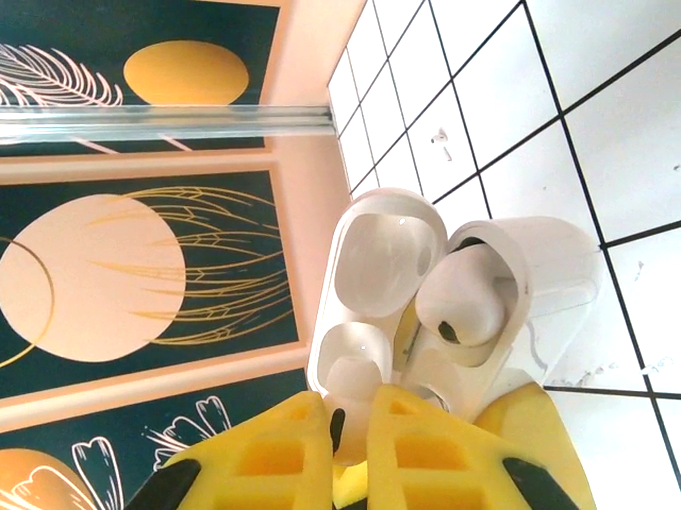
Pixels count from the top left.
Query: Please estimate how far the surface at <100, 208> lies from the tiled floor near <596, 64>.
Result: about 0.665 meters
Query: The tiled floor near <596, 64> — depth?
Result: about 0.275 meters
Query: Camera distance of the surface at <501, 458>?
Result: about 0.062 meters
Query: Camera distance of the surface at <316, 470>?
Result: about 0.060 meters
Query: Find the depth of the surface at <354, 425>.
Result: about 0.091 meters
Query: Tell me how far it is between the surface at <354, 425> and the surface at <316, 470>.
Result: about 0.032 meters
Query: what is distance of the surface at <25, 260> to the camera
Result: about 0.604 meters
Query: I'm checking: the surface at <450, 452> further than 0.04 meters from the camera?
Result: yes
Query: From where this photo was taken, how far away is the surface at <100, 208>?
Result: about 0.653 meters
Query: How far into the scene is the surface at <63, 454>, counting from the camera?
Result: about 0.560 meters
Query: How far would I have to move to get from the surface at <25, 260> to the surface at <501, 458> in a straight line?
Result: about 0.724 meters
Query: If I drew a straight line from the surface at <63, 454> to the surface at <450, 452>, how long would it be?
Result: about 0.668 meters
